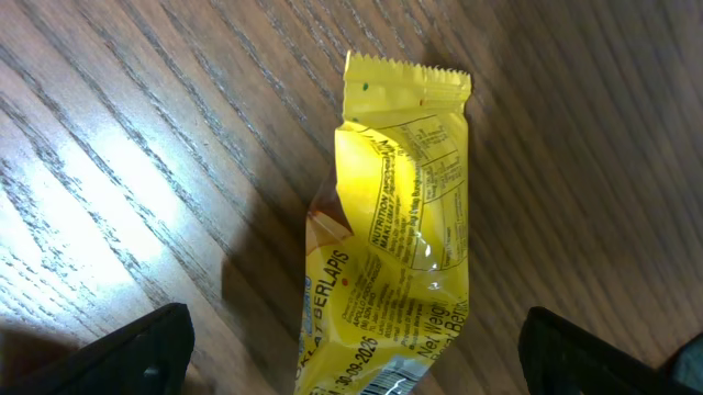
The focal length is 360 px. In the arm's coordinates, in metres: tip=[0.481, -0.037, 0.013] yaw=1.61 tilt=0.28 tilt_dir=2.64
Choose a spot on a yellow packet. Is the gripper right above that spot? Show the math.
Yellow packet: at (387, 230)
Where the gripper would land: (350, 323)
Error right in the picture: about 0.008 m
Error up in the picture: about 0.027 m
Picture right, in the arm's axes = (cos(yaw), sin(yaw)) = (cos(1.61), sin(1.61)) = (-0.039, 0.999)
Picture up, in the arm's axes = (-sin(yaw), cos(yaw)) = (-0.999, -0.039)
Move = error right * picture right + error up * picture up = 0.008 * (-0.039, 0.999) + 0.027 * (-0.999, -0.039) = (-0.027, 0.007) m
Target = tip + move = (0.481, -0.037) + (-0.027, 0.007) = (0.454, -0.030) m
Length of the move = sqrt((-0.027)^2 + 0.007^2) = 0.028 m
Lined up (within 0.02 m)? 0.028 >= 0.02, so no
